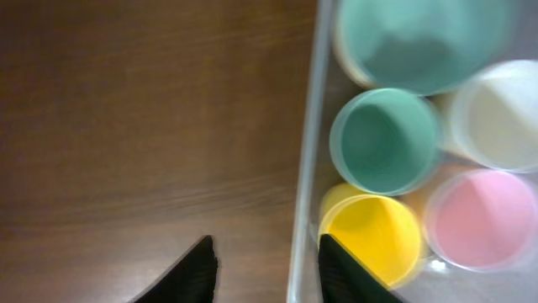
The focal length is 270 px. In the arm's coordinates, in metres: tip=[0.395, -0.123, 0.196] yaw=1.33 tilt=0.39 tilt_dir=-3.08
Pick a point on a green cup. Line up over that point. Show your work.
Green cup: at (415, 45)
Where the gripper would land: (291, 168)
Gap right in the image ≈ 0.120 m
Gap up in the image ≈ 0.126 m
Image right, in the arm's axes = (cos(yaw), sin(yaw)) = (cos(1.33), sin(1.33)) = (0.238, 0.971)
Image up, in the arm's axes = (-sin(yaw), cos(yaw)) = (-0.971, 0.238)
Move = gap right * image right + gap up * image up = 0.120 * (0.238, 0.971) + 0.126 * (-0.971, 0.238) = (-0.094, 0.147) m
New position = tip + move = (0.395, -0.123) + (-0.094, 0.147) = (0.301, 0.024) m
Length of the move = sqrt((-0.094)^2 + 0.147^2) = 0.174 m
Already lined up (within 0.02 m)? 0.174 >= 0.02, so no
